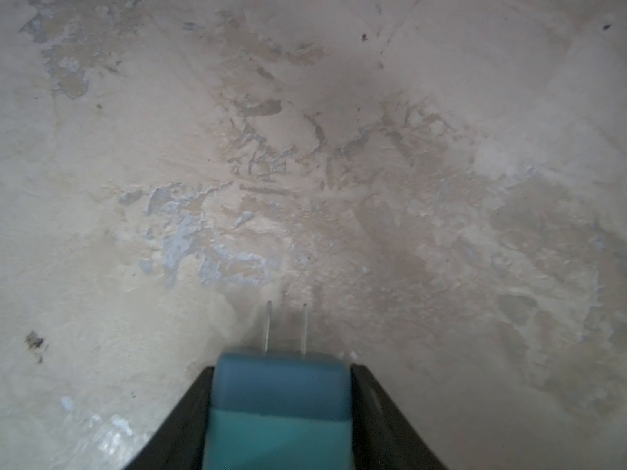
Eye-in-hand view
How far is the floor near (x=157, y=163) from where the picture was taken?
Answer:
roughly 124 mm
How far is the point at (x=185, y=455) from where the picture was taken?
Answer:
roughly 64 mm
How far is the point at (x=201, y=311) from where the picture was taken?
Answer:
roughly 105 mm
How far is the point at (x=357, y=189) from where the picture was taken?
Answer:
roughly 129 mm
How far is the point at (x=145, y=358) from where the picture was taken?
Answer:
roughly 98 mm
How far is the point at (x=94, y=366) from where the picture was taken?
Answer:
roughly 95 mm
